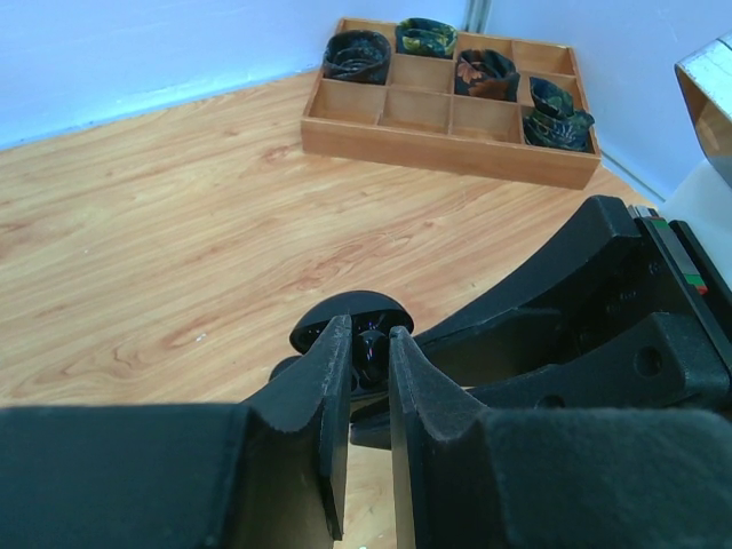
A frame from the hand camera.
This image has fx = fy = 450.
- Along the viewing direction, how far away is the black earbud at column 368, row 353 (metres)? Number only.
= 0.155
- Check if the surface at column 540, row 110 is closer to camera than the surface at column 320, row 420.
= nope
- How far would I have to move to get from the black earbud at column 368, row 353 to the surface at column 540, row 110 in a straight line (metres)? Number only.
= 0.468
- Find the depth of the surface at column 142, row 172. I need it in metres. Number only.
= 0.515
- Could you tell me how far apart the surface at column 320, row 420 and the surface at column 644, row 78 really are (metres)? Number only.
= 0.684
